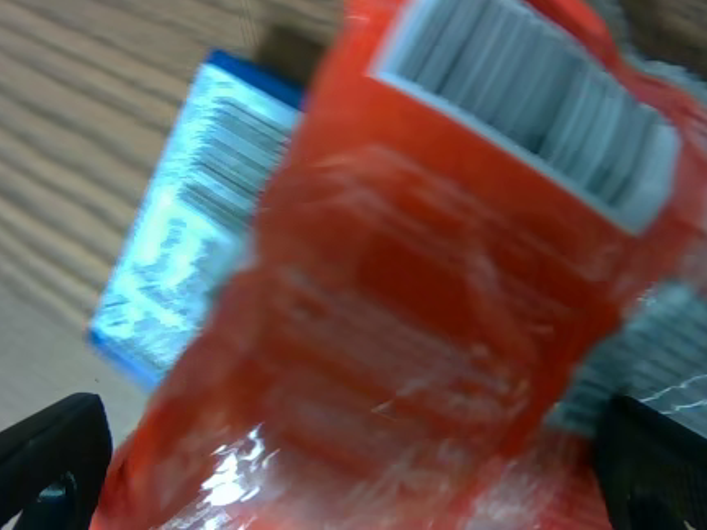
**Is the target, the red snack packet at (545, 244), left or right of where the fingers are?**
right

